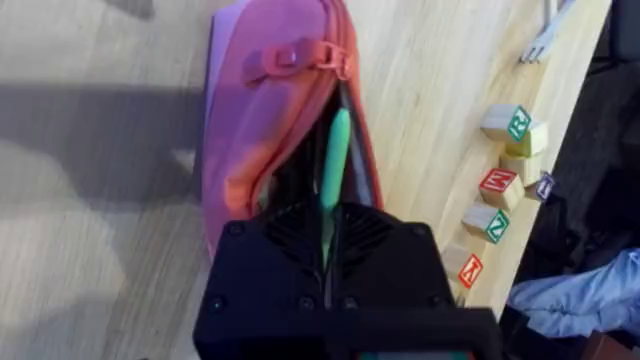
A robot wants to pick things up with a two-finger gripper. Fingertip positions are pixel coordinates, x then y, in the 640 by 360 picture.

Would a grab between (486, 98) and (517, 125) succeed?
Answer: No

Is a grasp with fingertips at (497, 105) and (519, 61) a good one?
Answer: No

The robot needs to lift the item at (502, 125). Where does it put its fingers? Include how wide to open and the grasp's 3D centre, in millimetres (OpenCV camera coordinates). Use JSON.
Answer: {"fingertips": [[487, 144], [508, 100]], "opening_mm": 52, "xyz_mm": [181, -55, 382]}

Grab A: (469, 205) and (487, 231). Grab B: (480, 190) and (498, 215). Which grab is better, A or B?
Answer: A

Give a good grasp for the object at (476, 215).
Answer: [[460, 207], [485, 243]]

